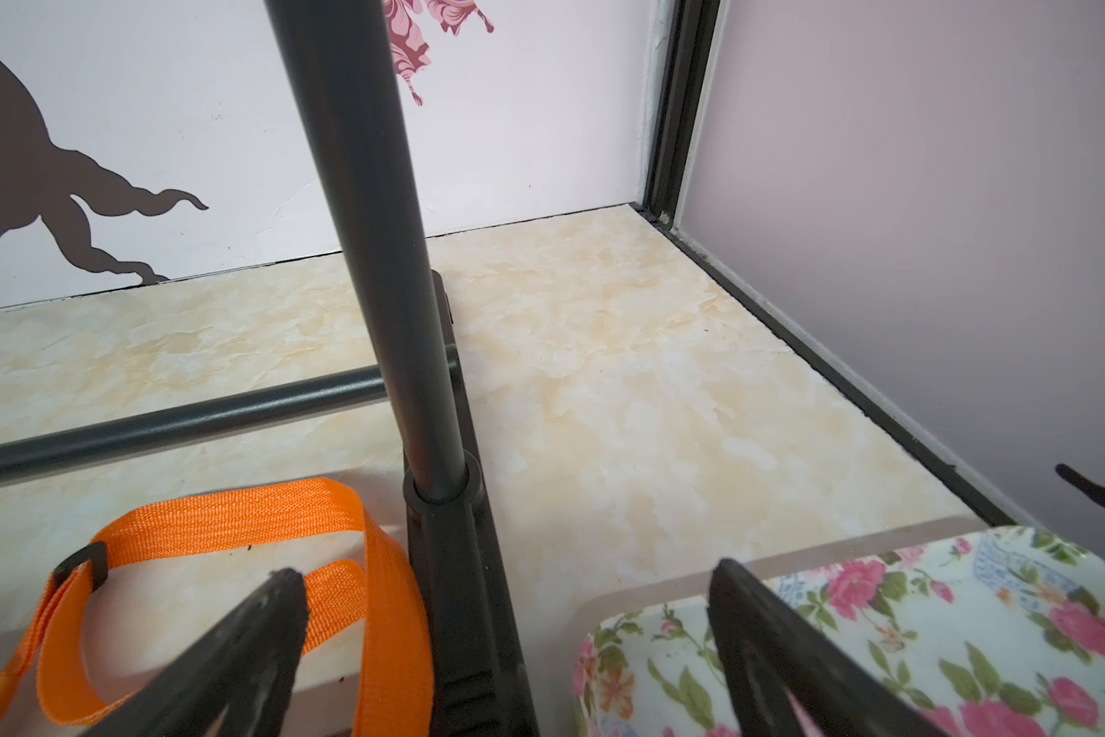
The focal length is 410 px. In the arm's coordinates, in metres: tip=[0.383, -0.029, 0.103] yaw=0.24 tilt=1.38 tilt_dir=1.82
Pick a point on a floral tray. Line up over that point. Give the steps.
Floral tray: at (974, 620)
Going straight down, the gripper lands at: (536, 684)
Gap right in the image: about 0.173 m
Gap up in the image: about 0.027 m
Image right, in the arm's axes = (cos(yaw), sin(yaw)) = (cos(0.24), sin(0.24)) = (0.971, 0.238)
Image up, in the arm's axes = (-sin(yaw), cos(yaw)) = (-0.238, 0.971)
Move = gap right * image right + gap up * image up = 0.173 * (0.971, 0.238) + 0.027 * (-0.238, 0.971) = (0.162, 0.067) m
Goal = tip + move = (0.383, -0.029) + (0.162, 0.067) = (0.545, 0.038) m
Length of the move = sqrt(0.162^2 + 0.067^2) = 0.175 m
Lined up to begin with (within 0.02 m)? 0.175 >= 0.02, so no
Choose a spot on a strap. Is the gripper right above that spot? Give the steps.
Strap: at (225, 520)
Going straight down, the gripper lands at: (536, 684)
Gap right in the image: about -0.148 m
Gap up in the image: about 0.068 m
Image right, in the arm's axes = (cos(yaw), sin(yaw)) = (cos(0.24), sin(0.24)) = (0.971, 0.238)
Image up, in the arm's axes = (-sin(yaw), cos(yaw)) = (-0.238, 0.971)
Move = gap right * image right + gap up * image up = -0.148 * (0.971, 0.238) + 0.068 * (-0.238, 0.971) = (-0.160, 0.031) m
Goal = tip + move = (0.383, -0.029) + (-0.160, 0.031) = (0.223, 0.002) m
Length of the move = sqrt((-0.160)^2 + 0.031^2) = 0.163 m
Lined up (within 0.02 m)? 0.163 >= 0.02, so no
